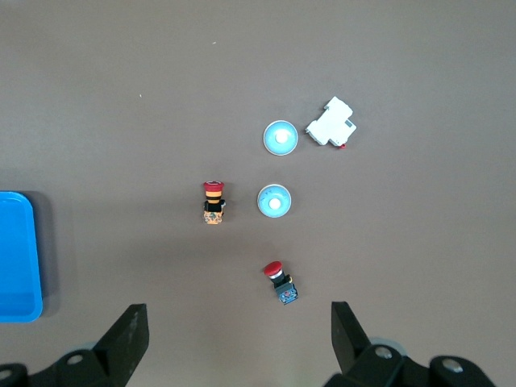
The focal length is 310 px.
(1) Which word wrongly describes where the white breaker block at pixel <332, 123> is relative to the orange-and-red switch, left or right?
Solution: left
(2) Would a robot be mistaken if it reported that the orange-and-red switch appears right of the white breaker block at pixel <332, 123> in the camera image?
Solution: yes
